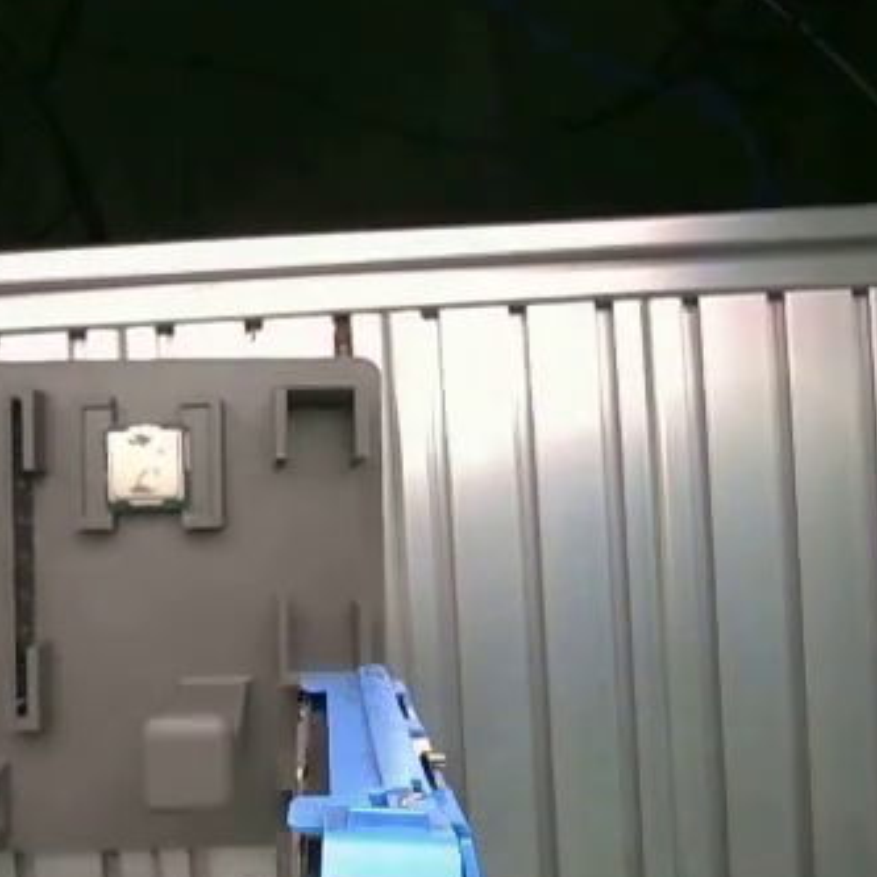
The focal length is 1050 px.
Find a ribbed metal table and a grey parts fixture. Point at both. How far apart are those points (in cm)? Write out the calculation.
Ribbed metal table: at (738, 572), depth ≈ 47.7 cm
Grey parts fixture: at (148, 651), depth ≈ 46.6 cm
Difference across the image ≈ 27.1 cm
Depth difference = 47.7 - 46.6 = 1.1 cm
Distance = sqrt(difference across the image^2 + depth difference^2) = sqrt(27.1^2 + 1.1^2) = 27.1 cm
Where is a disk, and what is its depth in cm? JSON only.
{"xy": [367, 767], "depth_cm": 17.2}
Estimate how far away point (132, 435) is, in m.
0.45
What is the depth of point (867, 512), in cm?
47.8
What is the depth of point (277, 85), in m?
1.29
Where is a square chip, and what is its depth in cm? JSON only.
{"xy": [143, 464], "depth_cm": 45.1}
